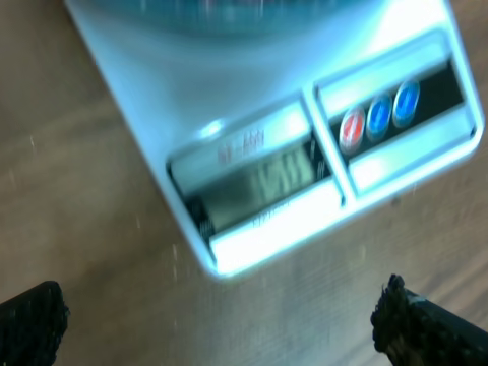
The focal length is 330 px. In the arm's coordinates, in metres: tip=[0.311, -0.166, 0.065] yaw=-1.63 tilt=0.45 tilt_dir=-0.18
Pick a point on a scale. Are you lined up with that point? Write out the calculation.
Scale: pixel (297, 122)
Going straight down, the gripper lands at: (218, 256)
Error right in the image ≈ 0.035 m
Error up in the image ≈ 0.061 m
Image right, in the arm's axes = (cos(yaw), sin(yaw)) = (cos(-1.63), sin(-1.63)) = (-0.059, -0.998)
Image up, in the arm's axes = (-sin(yaw), cos(yaw)) = (0.998, -0.059)
Move = error right · image right + error up · image up = 0.035 · (-0.059, -0.998) + 0.061 · (0.998, -0.059) = (0.059, -0.039) m
Goal = tip + move = (0.311, -0.166) + (0.059, -0.039) = (0.370, -0.205) m
Distance to move = √(0.059² + (-0.039)²) = 0.071 m
Lined up (within 0.02 m)? 0.071 ≥ 0.02, so no
